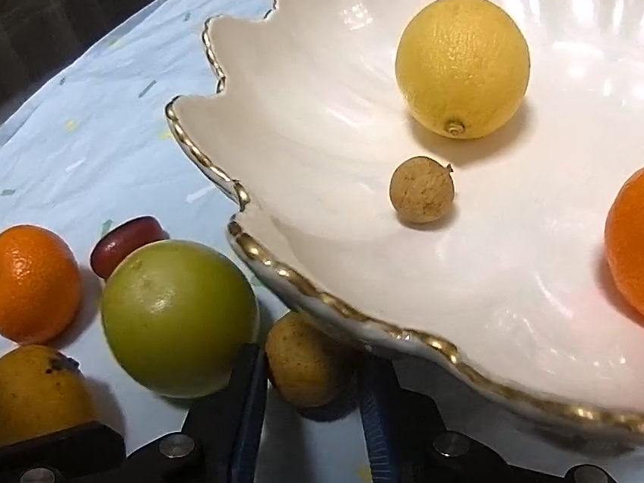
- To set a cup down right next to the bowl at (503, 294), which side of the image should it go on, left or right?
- Right
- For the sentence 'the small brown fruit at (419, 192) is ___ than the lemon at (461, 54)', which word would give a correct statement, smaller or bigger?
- Smaller
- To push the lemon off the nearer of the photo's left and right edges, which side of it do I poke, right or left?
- Left
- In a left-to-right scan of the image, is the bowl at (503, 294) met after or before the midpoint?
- After
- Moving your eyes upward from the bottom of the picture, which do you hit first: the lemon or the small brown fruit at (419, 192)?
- The small brown fruit
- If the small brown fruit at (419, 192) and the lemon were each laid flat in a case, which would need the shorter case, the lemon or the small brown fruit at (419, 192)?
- The small brown fruit
